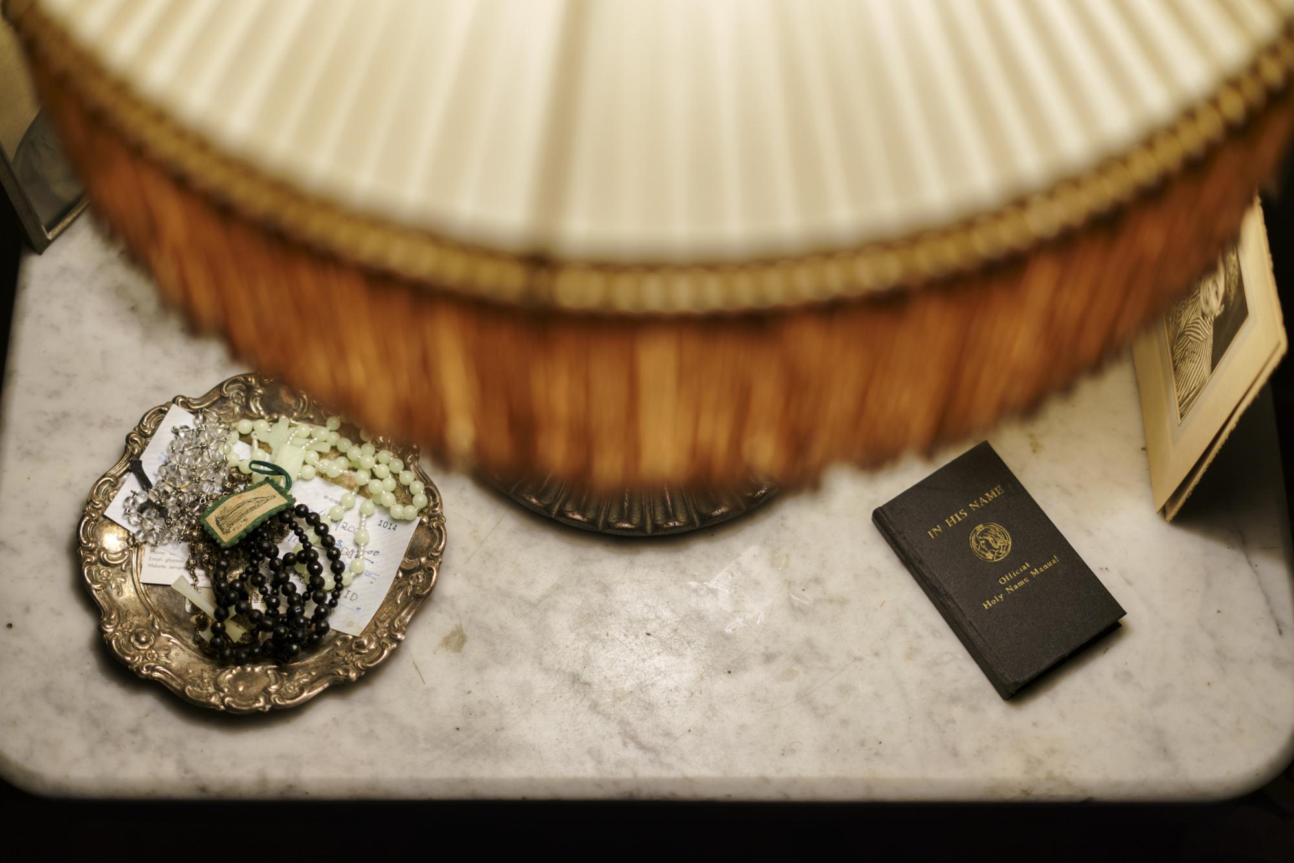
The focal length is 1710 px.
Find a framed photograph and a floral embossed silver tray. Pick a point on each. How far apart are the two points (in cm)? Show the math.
Framed photograph: at (1207, 363), depth ≈ 99.4 cm
Floral embossed silver tray: at (168, 616), depth ≈ 99.8 cm
Offset across the image ≈ 62.1 cm
Depth offset = 99.8 - 99.4 = 0.4 cm
Straight-line distance = √(offset across the image² + depth offset²) = √(62.1² + 0.4²) = 62.1 cm
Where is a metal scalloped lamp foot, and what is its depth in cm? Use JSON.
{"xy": [635, 504], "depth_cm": 103.7}
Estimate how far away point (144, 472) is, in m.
1.030
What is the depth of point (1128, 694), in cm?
102.2
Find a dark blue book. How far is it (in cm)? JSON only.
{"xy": [996, 569], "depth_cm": 102.3}
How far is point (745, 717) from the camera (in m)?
1.016
